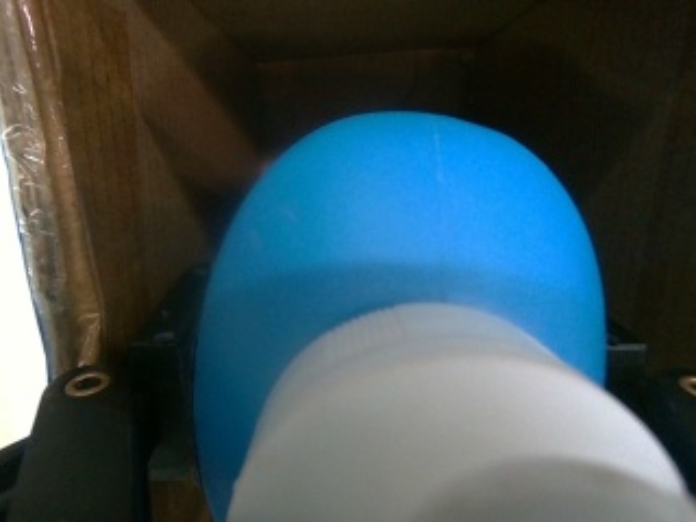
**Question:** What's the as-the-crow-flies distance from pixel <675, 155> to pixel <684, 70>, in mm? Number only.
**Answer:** 14

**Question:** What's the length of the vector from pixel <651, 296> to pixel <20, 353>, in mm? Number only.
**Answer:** 275

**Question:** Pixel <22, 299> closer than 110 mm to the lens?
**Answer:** no

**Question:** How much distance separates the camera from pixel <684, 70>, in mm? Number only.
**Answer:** 84

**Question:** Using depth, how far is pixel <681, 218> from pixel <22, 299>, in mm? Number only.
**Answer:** 268

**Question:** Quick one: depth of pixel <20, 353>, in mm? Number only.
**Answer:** 235

